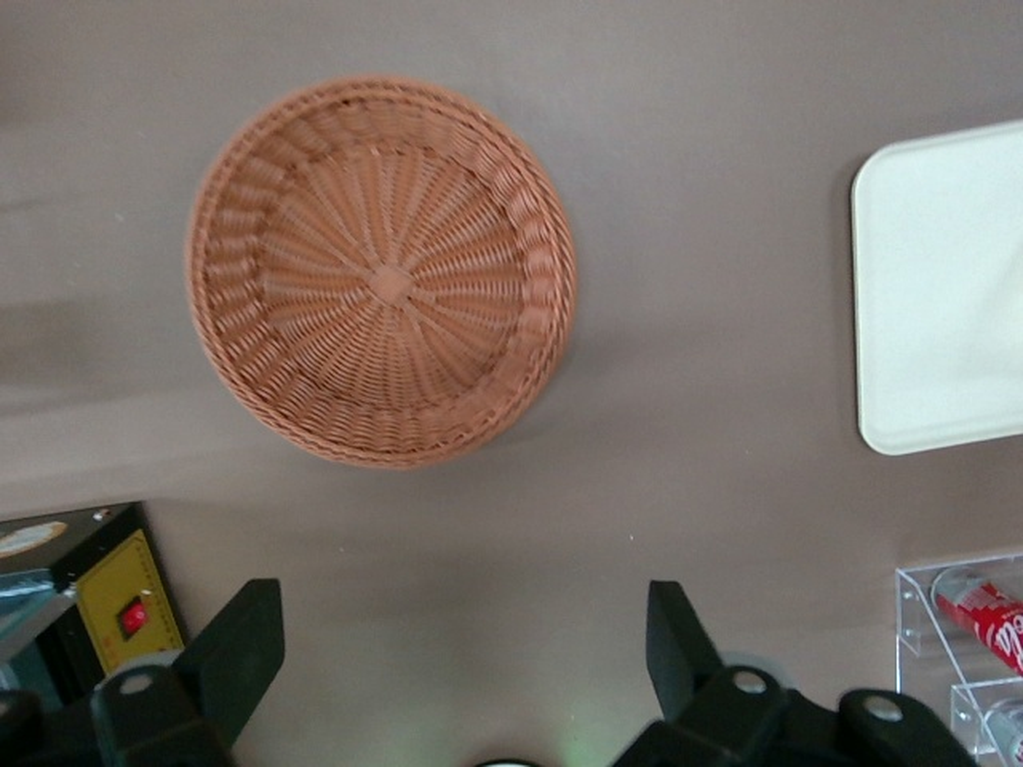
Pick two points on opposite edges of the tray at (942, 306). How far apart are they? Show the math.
True span ≈ 26.9 cm
Edge pixels: (936, 136), (936, 448)
Span in the image = 448 − 136 = 312 px
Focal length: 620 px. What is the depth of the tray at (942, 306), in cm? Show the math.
Distance from the camera = focal length × true span ÷ span in the image = 620 × 26.9 ÷ 312 = 53.5 cm
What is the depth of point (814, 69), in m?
0.48
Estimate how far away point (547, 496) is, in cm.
57.7
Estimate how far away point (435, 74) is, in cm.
48.0
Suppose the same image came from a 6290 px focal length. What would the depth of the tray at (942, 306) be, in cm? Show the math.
Distance from the camera = focal length × true span ÷ span in the image = 6290 × 26.9 ÷ 312 = 542.3 cm
